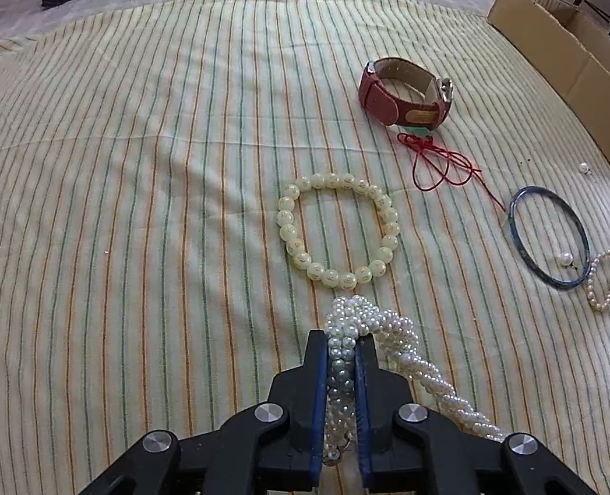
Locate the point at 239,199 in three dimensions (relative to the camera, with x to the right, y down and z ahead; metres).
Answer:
(-0.031, -0.023, 0.168)

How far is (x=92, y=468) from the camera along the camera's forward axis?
105 millimetres

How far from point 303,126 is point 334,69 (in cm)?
6.4

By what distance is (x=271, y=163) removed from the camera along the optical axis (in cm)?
18.0

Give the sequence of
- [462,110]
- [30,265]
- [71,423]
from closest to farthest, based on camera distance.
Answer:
[71,423], [30,265], [462,110]

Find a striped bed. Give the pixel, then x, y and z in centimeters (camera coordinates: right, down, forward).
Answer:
[104,176], at (-10.6, -3.7, 16.5)

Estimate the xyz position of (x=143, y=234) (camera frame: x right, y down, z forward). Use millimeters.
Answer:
(-75, -6, 154)

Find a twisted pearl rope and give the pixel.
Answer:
[430, 373]

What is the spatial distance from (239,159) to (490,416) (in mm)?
174

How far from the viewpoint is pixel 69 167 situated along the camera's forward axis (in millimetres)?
165

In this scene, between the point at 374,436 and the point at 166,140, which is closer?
the point at 374,436

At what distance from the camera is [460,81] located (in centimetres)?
24.2

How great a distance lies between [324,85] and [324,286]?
135 millimetres

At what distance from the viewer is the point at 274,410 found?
0.074 metres

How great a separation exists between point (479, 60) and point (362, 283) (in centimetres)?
25.1

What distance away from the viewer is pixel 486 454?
0.059m

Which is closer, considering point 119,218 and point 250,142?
point 119,218

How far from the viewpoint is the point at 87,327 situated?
13.2 centimetres

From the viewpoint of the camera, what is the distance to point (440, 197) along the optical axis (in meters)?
0.182
